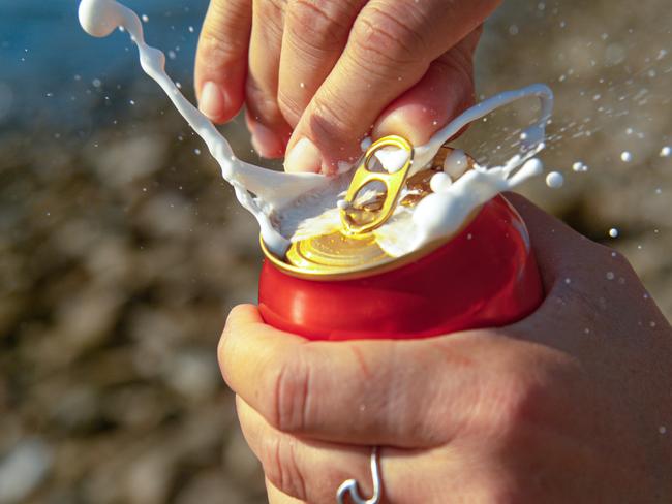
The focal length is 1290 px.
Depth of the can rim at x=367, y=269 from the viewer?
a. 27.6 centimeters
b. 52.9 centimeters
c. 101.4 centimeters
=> a
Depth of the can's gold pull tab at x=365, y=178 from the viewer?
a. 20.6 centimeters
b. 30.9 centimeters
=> b
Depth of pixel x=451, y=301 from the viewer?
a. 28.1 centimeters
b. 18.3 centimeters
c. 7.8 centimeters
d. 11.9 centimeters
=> a
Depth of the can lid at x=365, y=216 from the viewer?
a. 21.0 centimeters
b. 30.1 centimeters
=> b
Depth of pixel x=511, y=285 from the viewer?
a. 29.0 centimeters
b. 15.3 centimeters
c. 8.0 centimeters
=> a
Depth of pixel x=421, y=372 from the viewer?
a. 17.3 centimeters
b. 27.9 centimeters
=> b
